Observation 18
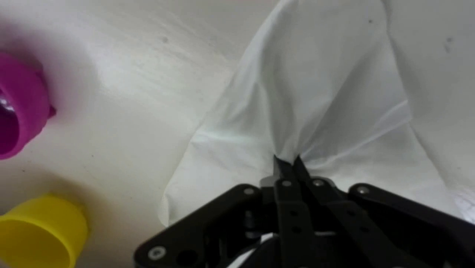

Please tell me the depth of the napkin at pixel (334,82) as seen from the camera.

about 143 mm

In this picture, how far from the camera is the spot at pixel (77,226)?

about 201 mm

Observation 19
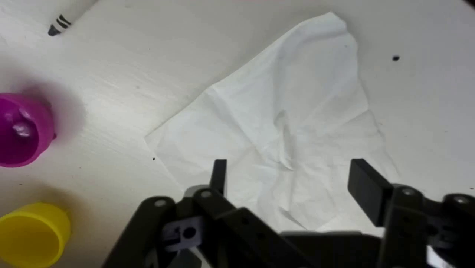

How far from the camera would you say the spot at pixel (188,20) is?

about 220 mm

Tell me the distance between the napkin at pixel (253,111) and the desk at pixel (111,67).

about 127 mm

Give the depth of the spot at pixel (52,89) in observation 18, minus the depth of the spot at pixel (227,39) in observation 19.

-58 mm

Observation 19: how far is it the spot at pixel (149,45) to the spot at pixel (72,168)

about 140 mm

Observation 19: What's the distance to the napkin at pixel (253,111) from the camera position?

about 248 mm

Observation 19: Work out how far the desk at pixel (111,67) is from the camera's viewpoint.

about 230 mm

